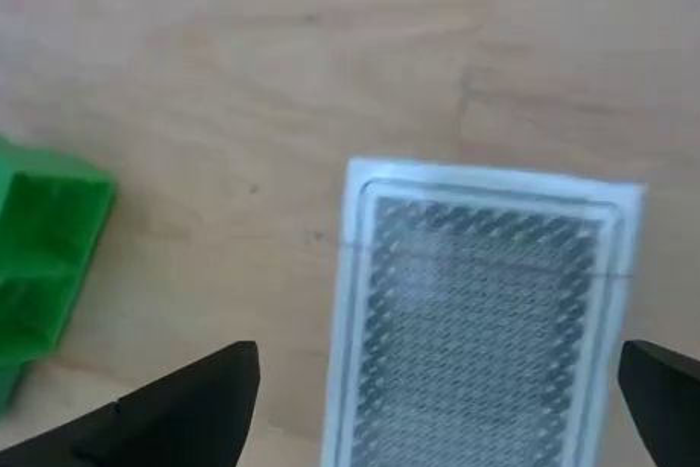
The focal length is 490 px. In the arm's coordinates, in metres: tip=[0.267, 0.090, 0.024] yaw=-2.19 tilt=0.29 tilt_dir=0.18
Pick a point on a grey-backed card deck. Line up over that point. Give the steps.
Grey-backed card deck: at (478, 349)
Where the gripper would land: (444, 345)
Error right in the image ≈ 0.008 m
Error up in the image ≈ -0.001 m
Image right, in the arm's axes = (cos(yaw), sin(yaw)) = (cos(-2.19), sin(-2.19)) = (-0.580, -0.814)
Image up, in the arm's axes = (-sin(yaw), cos(yaw)) = (0.814, -0.580)
Move = error right × image right + error up × image up = 0.008 × (-0.580, -0.814) + (-0.001) × (0.814, -0.580) = (-0.005, -0.006) m
Target = tip + move = (0.267, 0.090) + (-0.005, -0.006) = (0.262, 0.084) m
Length of the move = √((-0.005)² + (-0.006)²) = 0.008 m
Lined up already (within 0.02 m)? 0.008 < 0.02, so yes
